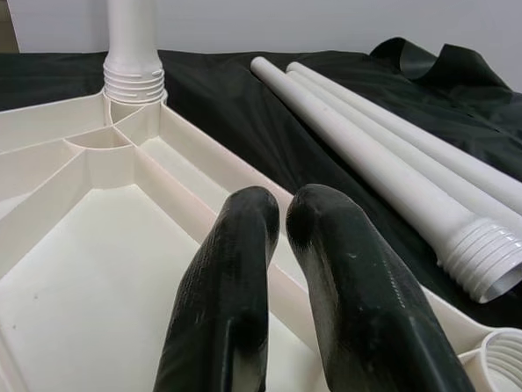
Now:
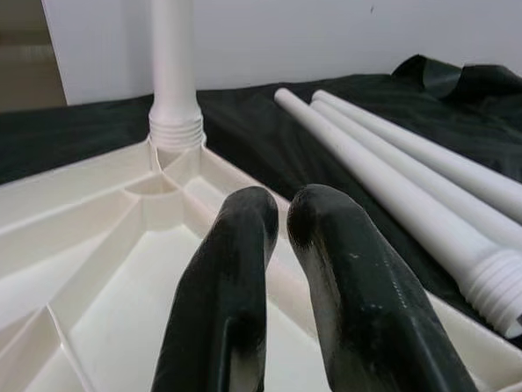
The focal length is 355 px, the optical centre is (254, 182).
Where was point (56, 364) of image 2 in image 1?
out of view
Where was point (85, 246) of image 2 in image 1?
[18, 200]
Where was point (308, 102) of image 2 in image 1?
[285, 72]
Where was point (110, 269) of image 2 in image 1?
[44, 225]
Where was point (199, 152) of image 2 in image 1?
[159, 109]
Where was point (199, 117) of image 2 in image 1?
[160, 71]
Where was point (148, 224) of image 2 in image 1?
[93, 180]
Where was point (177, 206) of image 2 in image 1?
[127, 163]
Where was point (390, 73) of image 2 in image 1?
[368, 53]
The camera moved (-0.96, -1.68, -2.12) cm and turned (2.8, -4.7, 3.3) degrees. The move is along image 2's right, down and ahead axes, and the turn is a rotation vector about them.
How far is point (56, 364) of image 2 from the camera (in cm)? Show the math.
Same point in image 1: out of view, so can't triangulate
Estimated depth ≈ 20.2 cm
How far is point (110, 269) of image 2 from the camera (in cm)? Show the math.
Same point in image 1: (44, 225)
Lens distortion: small
With the camera's turn undone = (44, 225) rotated by (-2.8, 4.7, -3.3) degrees = (83, 251)
Parallax in x = 83 - 110 = -27 px
Pixels from centre = 83 - 254 = -171 px
Depth = (focal length · move right - pixels from centre · move ahead) / parallax = (355 · (-0.96) - (-171) · (-2.12)) / (-27) = (-340.8 - 362.52) / (-27) = -703.32 / (-27) = 26.0 cm
